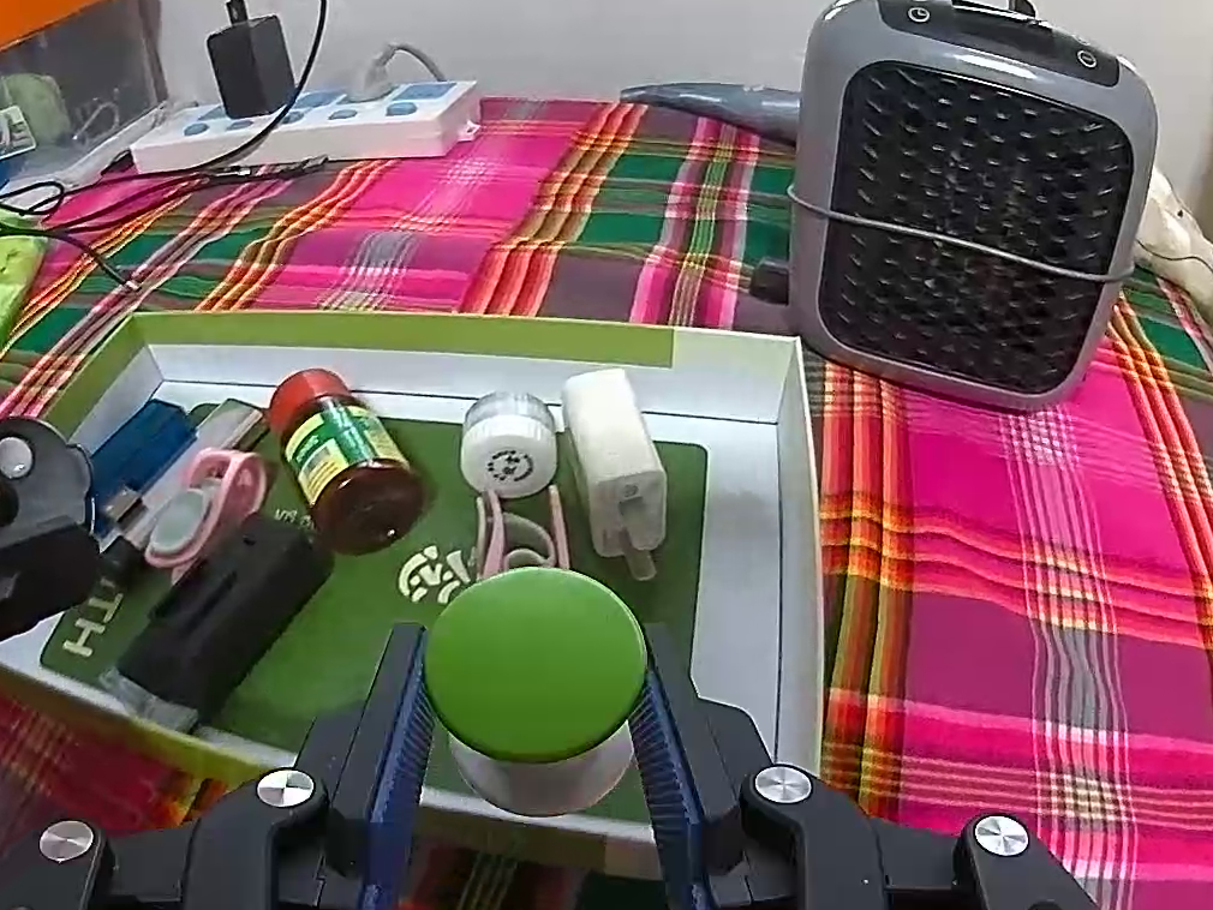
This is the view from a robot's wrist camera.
If you read the photo like a line of English text, does the plaid cloth at (1070, 557) come after or before the middle?
after
Suppose a gust pushed the red-capped brown bottle at (344, 461) rightward in the camera's view. Would that bring it nearer to the white charger plug at (620, 479) side to side?
yes
If the robot grabbed the grey fan heater at (968, 221) when it meant to grab the white round cap at (512, 443), did it err to the right or left?
right
Copying the photo's arrangement of the white charger plug at (620, 479) and the red-capped brown bottle at (344, 461) onto a shelf, which side would the red-capped brown bottle at (344, 461) occupy, right or left?
left
If someone said the green-capped white jar at (536, 668) is to the right of the grey fan heater at (968, 221) in this photo, would they be right?
no
Tapping the plaid cloth at (1070, 557) on its right edge sends it which way, toward the centre or away from the centre of the image?
toward the centre
